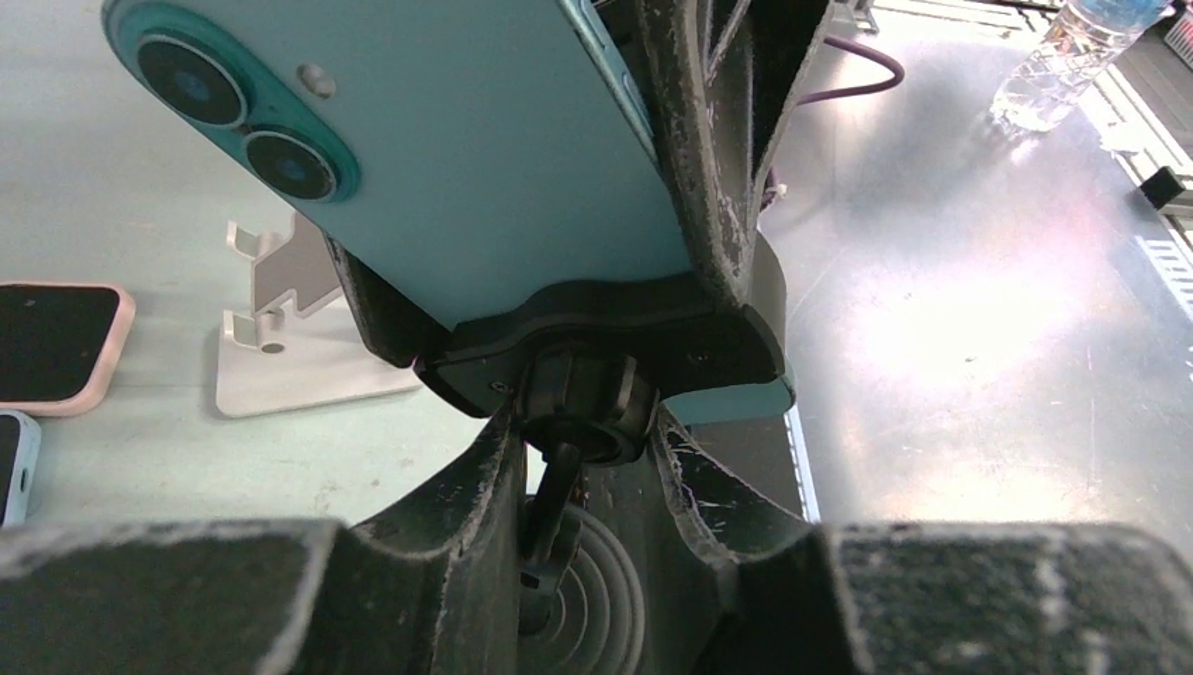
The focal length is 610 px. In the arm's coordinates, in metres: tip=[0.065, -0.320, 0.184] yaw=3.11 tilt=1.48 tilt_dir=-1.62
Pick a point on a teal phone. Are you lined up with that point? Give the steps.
Teal phone: at (424, 118)
Spot straight below the gripper: (590, 410)
Error right in the image ≈ -0.034 m
Error up in the image ≈ 0.010 m
Image right, in the arm's axes = (cos(yaw), sin(yaw)) = (cos(3.11), sin(3.11)) = (-1.000, 0.032)
Image up, in the arm's axes = (-sin(yaw), cos(yaw)) = (-0.032, -1.000)
Move = error right · image right + error up · image up = -0.034 · (-1.000, 0.032) + 0.010 · (-0.032, -1.000) = (0.034, -0.011) m
New position = tip + move = (0.065, -0.320) + (0.034, -0.011) = (0.099, -0.331) m
Distance to move = √(0.034² + (-0.011)²) = 0.036 m
Lined up (within 0.02 m)? 0.036 ≥ 0.02, so no
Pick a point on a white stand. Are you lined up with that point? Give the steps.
White stand: at (266, 371)
Spot straight below the gripper: (590, 410)
Error right in the image ≈ -0.156 m
Error up in the image ≈ 0.100 m
Image right, in the arm's axes = (cos(yaw), sin(yaw)) = (cos(3.11), sin(3.11)) = (-1.000, 0.032)
Image up, in the arm's axes = (-sin(yaw), cos(yaw)) = (-0.032, -1.000)
Move = error right · image right + error up · image up = -0.156 · (-1.000, 0.032) + 0.100 · (-0.032, -1.000) = (0.153, -0.105) m
New position = tip + move = (0.065, -0.320) + (0.153, -0.105) = (0.218, -0.425) m
Distance to move = √(0.153² + (-0.105)²) = 0.186 m
Lined up (within 0.02 m)? 0.186 ≥ 0.02, so no
